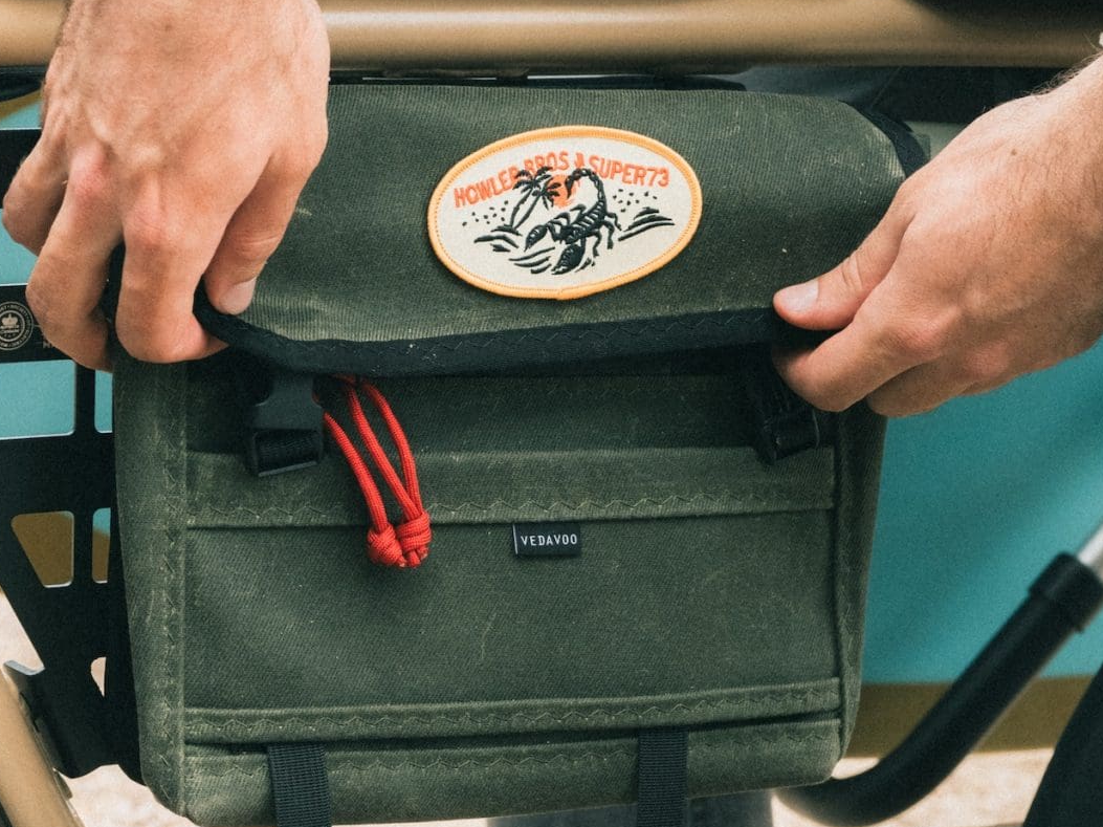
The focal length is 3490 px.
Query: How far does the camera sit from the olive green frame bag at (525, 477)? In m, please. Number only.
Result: 1.40
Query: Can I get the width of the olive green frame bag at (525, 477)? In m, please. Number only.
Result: 0.36
